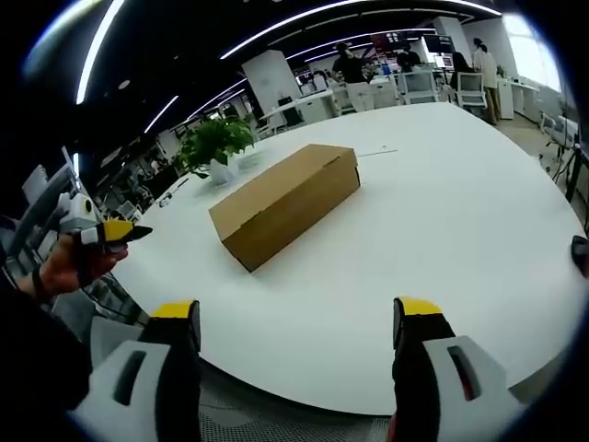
### How much extra distance from the camera does the point at 344,91 have compared with the point at 179,275 in metres? Return JSON.
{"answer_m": 1.99}

### How far from the point at 179,275 is the point at 372,106 in metres? Return JSON.
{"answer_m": 2.90}

### Looking at this photo, is the point at 395,102 or the point at 210,106 farther from where the picture was taken? Return JSON.
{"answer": "point at 210,106"}

### Compare the depth of the point at 396,222 and the point at 161,302. Which is farther? Return JSON.
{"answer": "point at 161,302"}

### What's the depth of the point at 372,106 in this frame in metres? Return JSON.
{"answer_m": 2.28}

